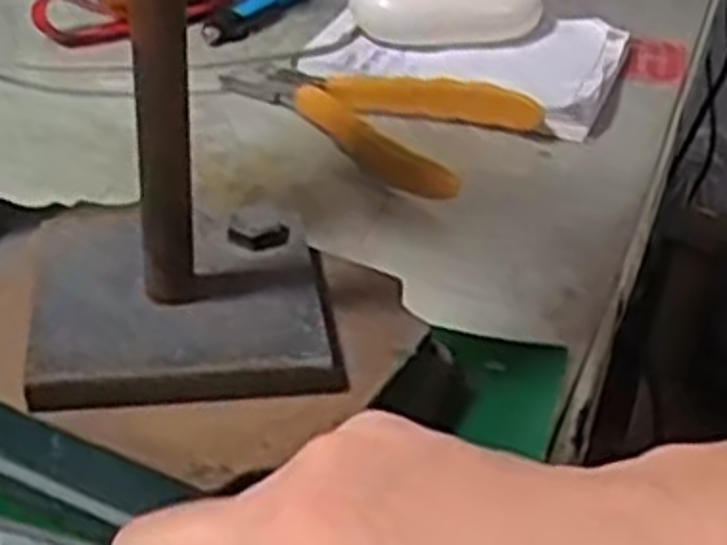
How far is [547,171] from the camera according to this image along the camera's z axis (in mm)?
497

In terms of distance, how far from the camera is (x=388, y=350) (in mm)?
338

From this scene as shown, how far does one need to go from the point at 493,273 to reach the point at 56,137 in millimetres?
199

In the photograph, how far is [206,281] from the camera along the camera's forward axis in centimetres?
34.3

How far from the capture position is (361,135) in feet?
1.580

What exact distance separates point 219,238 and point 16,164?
0.519 ft

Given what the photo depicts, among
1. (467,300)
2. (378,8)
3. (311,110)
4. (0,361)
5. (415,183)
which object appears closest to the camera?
(0,361)

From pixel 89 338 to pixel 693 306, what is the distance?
2.642 ft

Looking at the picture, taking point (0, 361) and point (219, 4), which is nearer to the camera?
point (0, 361)

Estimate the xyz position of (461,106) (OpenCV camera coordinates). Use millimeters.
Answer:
(43, -73, 516)

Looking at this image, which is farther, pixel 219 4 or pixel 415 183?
pixel 219 4

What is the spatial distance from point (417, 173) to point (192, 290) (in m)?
0.147

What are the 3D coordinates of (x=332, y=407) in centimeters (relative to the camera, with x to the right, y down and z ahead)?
(-0.8, 3.7, 31.7)

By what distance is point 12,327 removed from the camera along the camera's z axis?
1.067 feet

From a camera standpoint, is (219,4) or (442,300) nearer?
(442,300)

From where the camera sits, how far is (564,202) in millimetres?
478

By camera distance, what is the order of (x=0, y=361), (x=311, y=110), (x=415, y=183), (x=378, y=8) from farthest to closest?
(x=378, y=8)
(x=311, y=110)
(x=415, y=183)
(x=0, y=361)

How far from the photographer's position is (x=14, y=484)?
1.050 feet

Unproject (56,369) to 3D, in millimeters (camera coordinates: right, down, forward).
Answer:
(-80, 25, 309)

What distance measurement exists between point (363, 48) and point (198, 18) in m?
0.092

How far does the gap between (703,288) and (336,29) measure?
0.564 metres

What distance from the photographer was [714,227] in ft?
3.438

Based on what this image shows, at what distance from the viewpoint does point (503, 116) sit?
20.26 inches
